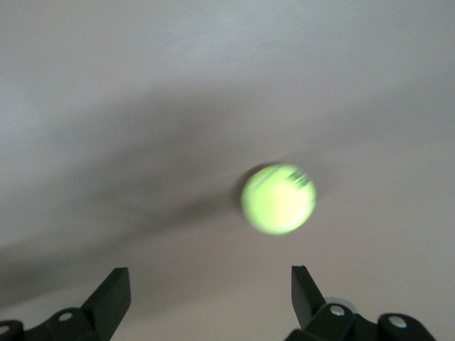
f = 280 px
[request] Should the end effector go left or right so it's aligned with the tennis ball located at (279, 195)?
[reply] Right
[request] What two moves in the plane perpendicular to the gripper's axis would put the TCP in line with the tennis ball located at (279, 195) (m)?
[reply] 0.059 m right, 0.026 m up
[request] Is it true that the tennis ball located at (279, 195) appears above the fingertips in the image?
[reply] Yes
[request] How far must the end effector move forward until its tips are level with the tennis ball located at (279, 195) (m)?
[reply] 0.099 m
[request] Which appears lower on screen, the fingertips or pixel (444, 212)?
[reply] The fingertips
